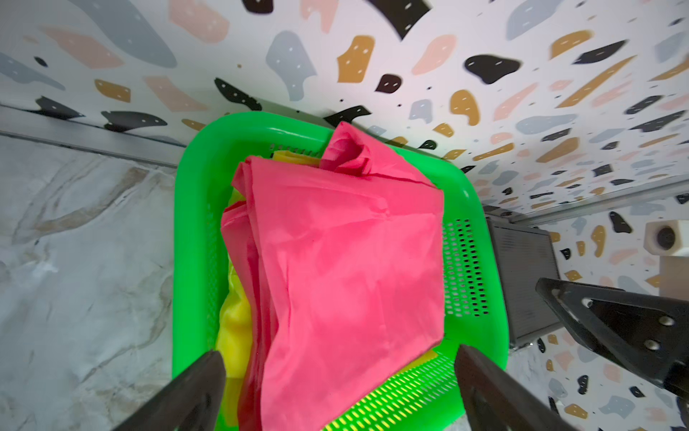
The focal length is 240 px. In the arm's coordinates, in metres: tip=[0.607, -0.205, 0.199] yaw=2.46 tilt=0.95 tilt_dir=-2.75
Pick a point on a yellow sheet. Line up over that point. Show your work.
Yellow sheet: pixel (233, 320)
Spot straight below the gripper: (275, 339)
Error right in the image ≈ -0.017 m
Error up in the image ≈ 0.010 m
Image right, in the arm's axes = (cos(yaw), sin(yaw)) = (cos(2.46), sin(2.46)) = (-0.777, 0.630)
Image up, in the arm's axes = (-sin(yaw), cos(yaw)) = (-0.630, -0.777)
Move = error right × image right + error up × image up = -0.017 × (-0.777, 0.630) + 0.010 × (-0.630, -0.777) = (0.007, -0.018) m
New position = tip + move = (0.607, -0.205) + (0.007, -0.018) = (0.614, -0.223) m
Distance to move = √(0.007² + (-0.018)²) = 0.019 m
Lined up already (within 0.02 m)? 0.019 < 0.02, so yes
